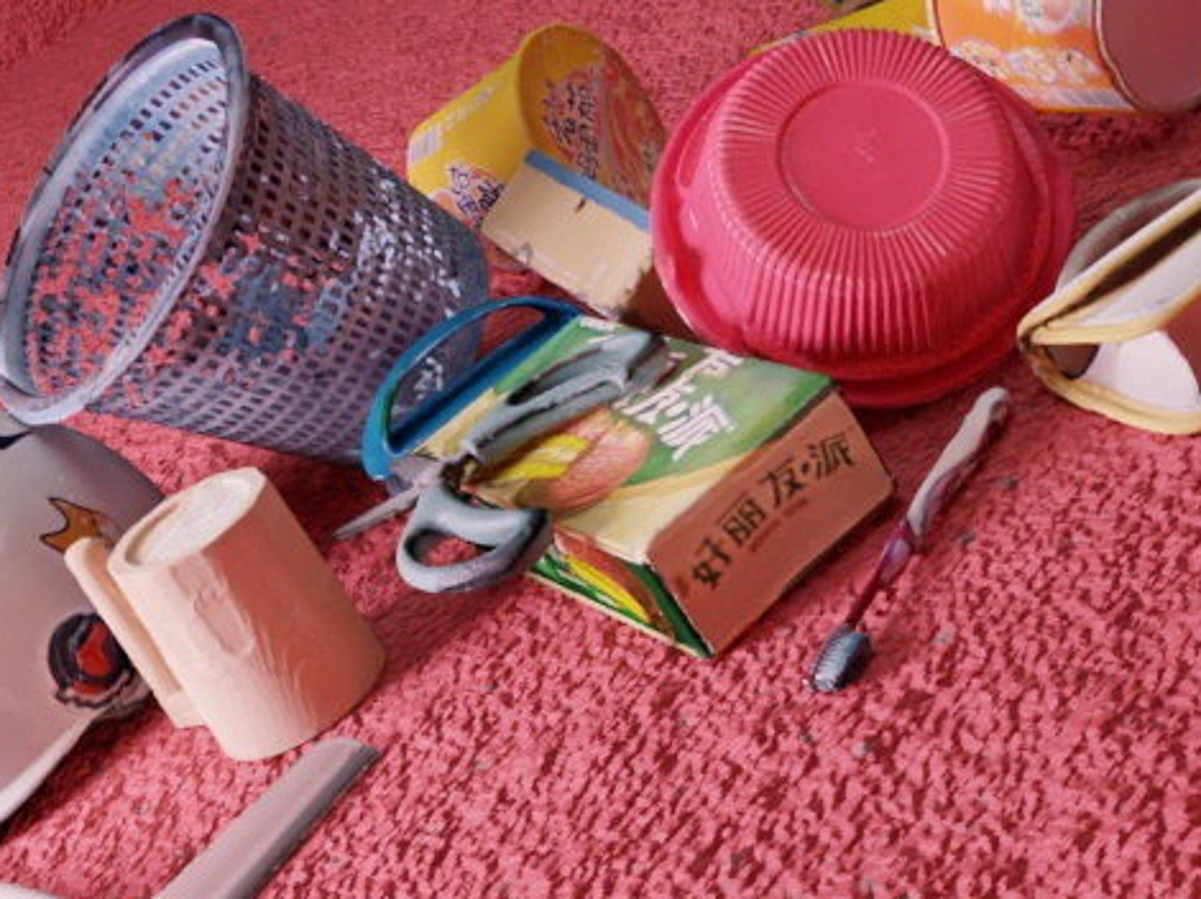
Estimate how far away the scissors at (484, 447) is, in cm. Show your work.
Edges: (637, 329), (418, 589)
Real size across the view ~ 14.5 cm
Size in the image = sqrt((637 - 418)**2 + (589 - 329)**2) = 340 px
Focal length ~ 2340 px
Distance from the camera = focal length * real size / size in the image = 2340 * 14.5 / 340 = 99.8 cm
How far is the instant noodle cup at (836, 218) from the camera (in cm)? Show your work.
Edges: (648, 218), (1075, 218)
Real size across the view ~ 19.1 cm
Size in the image = 1075 - 648 = 427 px
Distance from the camera = focal length * real size / size in the image = 2340 * 19.1 / 427 = 104.7 cm
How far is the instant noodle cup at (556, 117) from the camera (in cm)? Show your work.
Edges: (412, 132), (666, 132)
Real size across the view ~ 15.3 cm
Size in the image = 666 - 412 = 254 px
Distance from the camera = focal length * real size / size in the image = 2340 * 15.3 / 254 = 141.0 cm
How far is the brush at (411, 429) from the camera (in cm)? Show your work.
Edges: (368, 477), (556, 297)
Real size across the view ~ 13.4 cm
Size in the image = sqrt((556 - 368)**2 + (477 - 297)**2) = 260 px
Distance from the camera = focal length * real size / size in the image = 2340 * 13.4 / 260 = 120.6 cm
